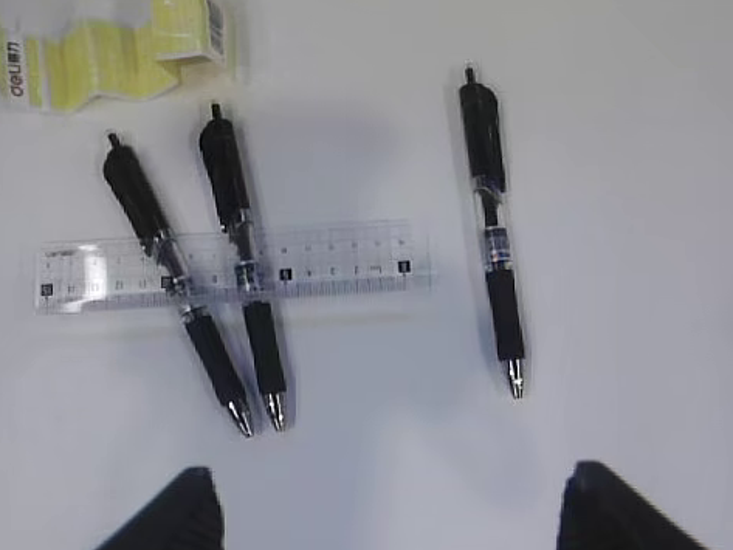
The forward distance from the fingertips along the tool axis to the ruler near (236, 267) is 8.1 in.
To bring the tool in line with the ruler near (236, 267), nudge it left.
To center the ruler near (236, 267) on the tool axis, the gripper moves 2.3 in left and 1.5 in down.
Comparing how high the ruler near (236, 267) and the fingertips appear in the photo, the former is higher.
